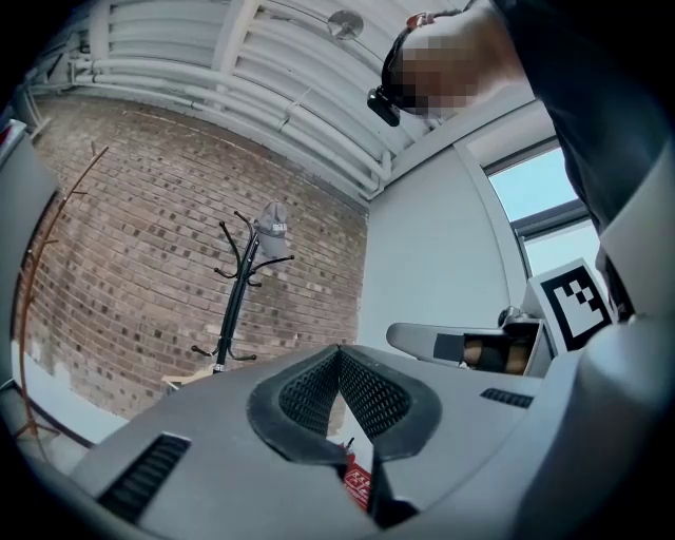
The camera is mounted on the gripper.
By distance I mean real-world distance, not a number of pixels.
As the crow flies, the spot at pixel column 288, row 197 to the spot at pixel column 383, row 146 is 1.15 m.
As the crow flies, the spot at pixel column 333, row 266 to the spot at pixel column 406, row 230 is 0.70 m.
The 3D distance between the spot at pixel column 284, row 215 and the spot at pixel column 339, row 416 comes to 1.53 m.
Between the spot at pixel column 339, row 416 and the spot at pixel column 284, row 215, the greater distance from the camera belongs to the spot at pixel column 339, row 416.
From the viewpoint of this photo, the spot at pixel column 333, row 266 is 1.31 m away.
The distance from the camera to the spot at pixel column 406, row 230 is 1.29 m.
